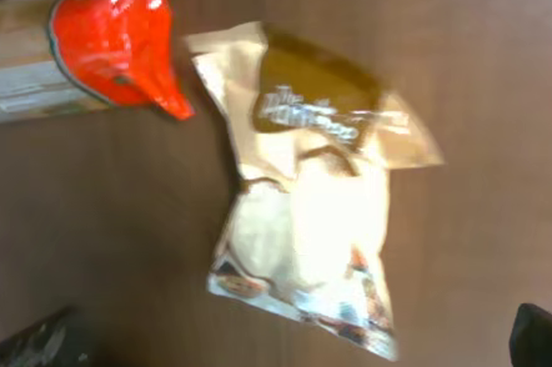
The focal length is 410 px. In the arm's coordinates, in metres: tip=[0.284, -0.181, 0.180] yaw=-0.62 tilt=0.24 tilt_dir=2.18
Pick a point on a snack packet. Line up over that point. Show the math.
Snack packet: at (326, 129)
Going straight down, the gripper lands at: (361, 158)
Offset right in the picture ≈ -0.018 m
Offset up in the picture ≈ 0.017 m
Picture right, in the arm's axes = (cos(yaw), sin(yaw)) = (cos(-0.62), sin(-0.62)) = (0.814, -0.581)
Picture up, in the arm's axes = (-sin(yaw), cos(yaw)) = (0.581, 0.814)
Move = offset right · picture right + offset up · picture up = -0.018 · (0.814, -0.581) + 0.017 · (0.581, 0.814) = (-0.005, 0.024) m
Goal = tip + move = (0.284, -0.181) + (-0.005, 0.024) = (0.279, -0.157) m
Length of the move = √((-0.005)² + 0.024²) = 0.025 m
Lined up before moving (within 0.02 m)? 0.025 ≥ 0.02, so no
